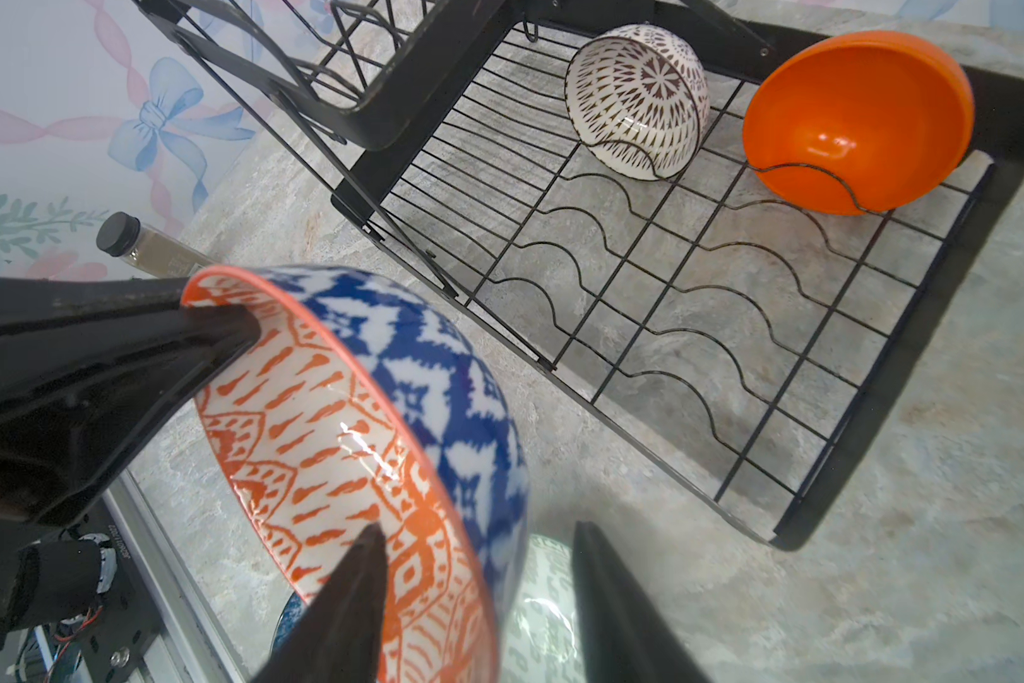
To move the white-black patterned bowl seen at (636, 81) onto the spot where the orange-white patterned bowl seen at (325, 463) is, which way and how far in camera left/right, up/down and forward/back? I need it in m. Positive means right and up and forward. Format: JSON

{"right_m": -0.183, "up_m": -0.224, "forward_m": -0.184}

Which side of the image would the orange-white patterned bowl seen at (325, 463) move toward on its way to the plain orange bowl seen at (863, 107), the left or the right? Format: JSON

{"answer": "right"}

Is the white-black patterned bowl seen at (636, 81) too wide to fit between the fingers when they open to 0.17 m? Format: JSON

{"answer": false}

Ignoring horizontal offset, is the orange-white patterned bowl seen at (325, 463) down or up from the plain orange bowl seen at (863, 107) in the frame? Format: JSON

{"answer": "down"}

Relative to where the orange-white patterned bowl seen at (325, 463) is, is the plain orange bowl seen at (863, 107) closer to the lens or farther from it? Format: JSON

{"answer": "farther"}

